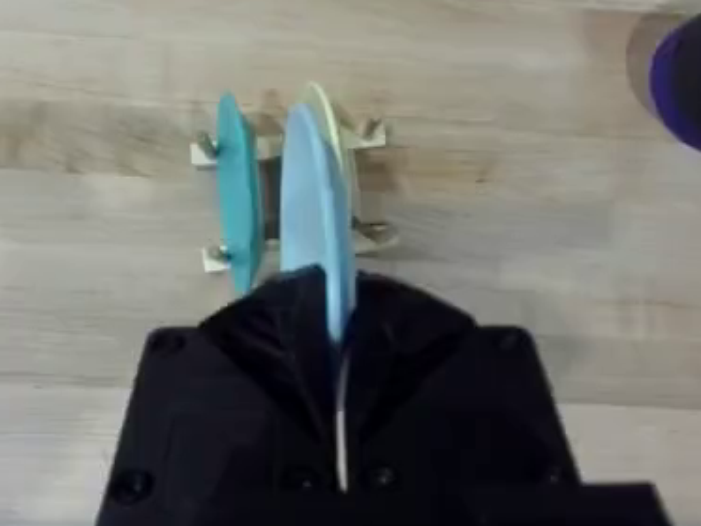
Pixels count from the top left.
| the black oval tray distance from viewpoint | no black oval tray in this image |
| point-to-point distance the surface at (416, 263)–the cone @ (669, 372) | not in this picture |
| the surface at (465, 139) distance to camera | 468 millimetres |
